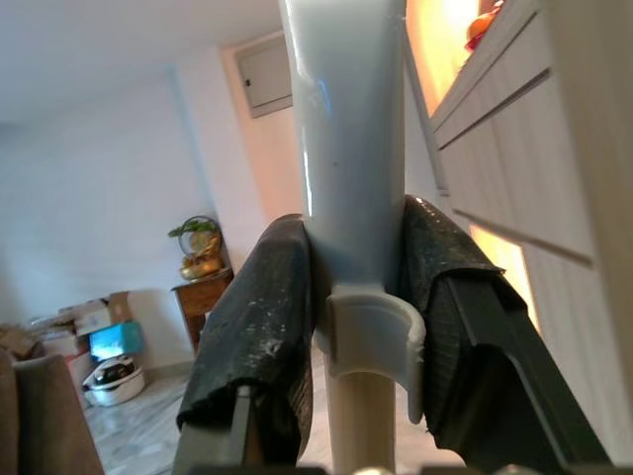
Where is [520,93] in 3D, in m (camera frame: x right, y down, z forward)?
(0.420, -0.289, 0.827)

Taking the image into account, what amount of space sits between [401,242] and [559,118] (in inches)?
30.21

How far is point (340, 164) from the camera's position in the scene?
0.249 ft

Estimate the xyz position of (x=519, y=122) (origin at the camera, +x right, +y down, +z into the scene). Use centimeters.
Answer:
(44.2, -24.3, 87.5)

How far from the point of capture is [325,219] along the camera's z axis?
0.079m

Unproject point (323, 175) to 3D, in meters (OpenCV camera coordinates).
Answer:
(0.001, -0.011, 0.078)

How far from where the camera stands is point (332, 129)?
75 mm

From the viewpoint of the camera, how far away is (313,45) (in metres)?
0.074

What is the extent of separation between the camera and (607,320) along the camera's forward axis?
2.343ft

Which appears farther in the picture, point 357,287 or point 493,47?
point 493,47

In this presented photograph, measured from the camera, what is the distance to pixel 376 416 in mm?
92

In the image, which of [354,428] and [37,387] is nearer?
[354,428]

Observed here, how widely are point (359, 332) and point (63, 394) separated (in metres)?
1.159

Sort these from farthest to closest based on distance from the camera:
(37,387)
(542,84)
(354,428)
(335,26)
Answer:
(37,387)
(542,84)
(354,428)
(335,26)

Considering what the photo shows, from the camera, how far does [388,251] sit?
7.9 cm

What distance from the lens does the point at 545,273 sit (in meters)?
0.968

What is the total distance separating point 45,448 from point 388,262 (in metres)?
1.132

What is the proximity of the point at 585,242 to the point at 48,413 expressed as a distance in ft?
3.893

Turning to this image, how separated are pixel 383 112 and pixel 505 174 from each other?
1.127 m

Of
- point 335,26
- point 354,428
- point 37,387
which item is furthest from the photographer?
point 37,387

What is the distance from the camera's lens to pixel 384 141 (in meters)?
0.075

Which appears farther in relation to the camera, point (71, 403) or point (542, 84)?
point (71, 403)

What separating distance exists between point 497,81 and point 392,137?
102.7 cm
